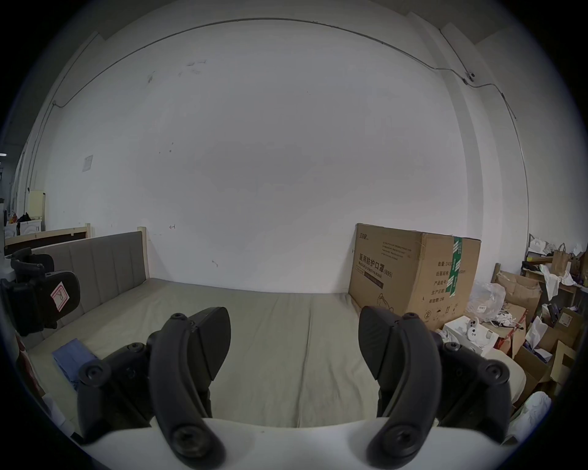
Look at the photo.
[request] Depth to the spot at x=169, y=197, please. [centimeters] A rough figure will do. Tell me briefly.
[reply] The z-distance from the camera to the spot at x=169, y=197 is 100 cm.
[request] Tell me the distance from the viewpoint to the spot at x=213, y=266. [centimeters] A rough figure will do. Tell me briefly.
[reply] The distance between the lens and the spot at x=213, y=266 is 108 cm.
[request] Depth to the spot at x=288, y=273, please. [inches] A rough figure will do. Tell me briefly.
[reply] Seen from the camera, the spot at x=288, y=273 lies at a depth of 45 in.
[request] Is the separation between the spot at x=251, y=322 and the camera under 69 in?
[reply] Yes.
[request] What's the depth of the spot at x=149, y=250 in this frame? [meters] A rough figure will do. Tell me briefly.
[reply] Looking through the camera, the spot at x=149, y=250 is about 1.02 m away.
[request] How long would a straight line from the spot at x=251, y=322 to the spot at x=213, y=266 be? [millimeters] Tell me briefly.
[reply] The Euclidean distance from the spot at x=251, y=322 to the spot at x=213, y=266 measures 519 mm.
